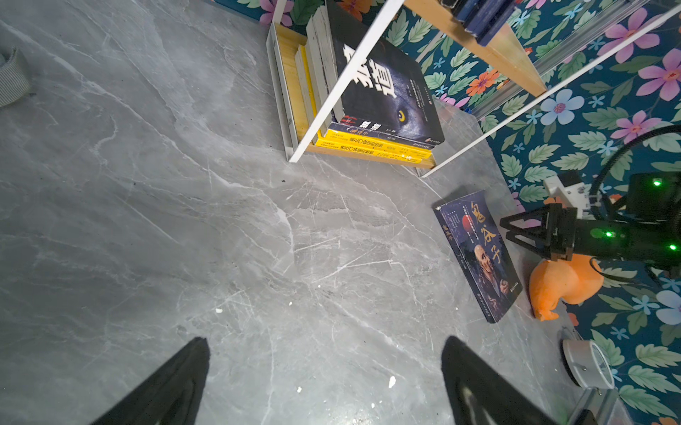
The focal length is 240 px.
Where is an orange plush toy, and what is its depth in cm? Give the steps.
Position in the image: (571, 281)
Edges: (530, 302), (590, 263)
Apparent size = √((590 − 530)² + (302 − 263)²) = 72 px
True size ≈ 15.9 cm
Distance from the camera = focal length × true size ÷ apparent size = 240 × 15.9 ÷ 72 = 53.0 cm
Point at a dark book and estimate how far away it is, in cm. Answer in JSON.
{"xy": [466, 222], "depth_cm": 47.1}
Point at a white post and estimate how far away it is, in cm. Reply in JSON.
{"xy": [377, 28], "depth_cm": 17.1}
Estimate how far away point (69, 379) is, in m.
0.16
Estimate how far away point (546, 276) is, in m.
0.51
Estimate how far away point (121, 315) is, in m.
0.18
